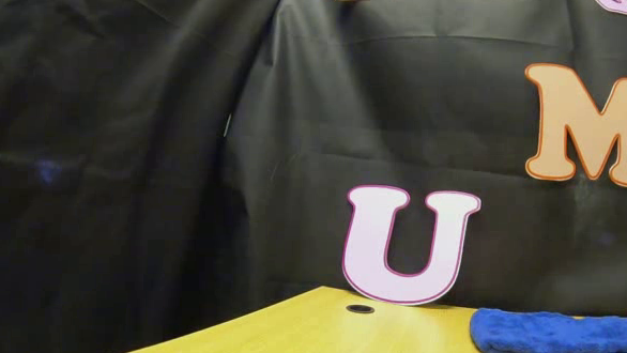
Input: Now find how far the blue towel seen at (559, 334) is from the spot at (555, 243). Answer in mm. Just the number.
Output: 329
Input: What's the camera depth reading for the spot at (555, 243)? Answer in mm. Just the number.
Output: 626
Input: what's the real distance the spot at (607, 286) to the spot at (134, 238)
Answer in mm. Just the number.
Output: 1070
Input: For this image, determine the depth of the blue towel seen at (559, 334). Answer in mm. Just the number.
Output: 373
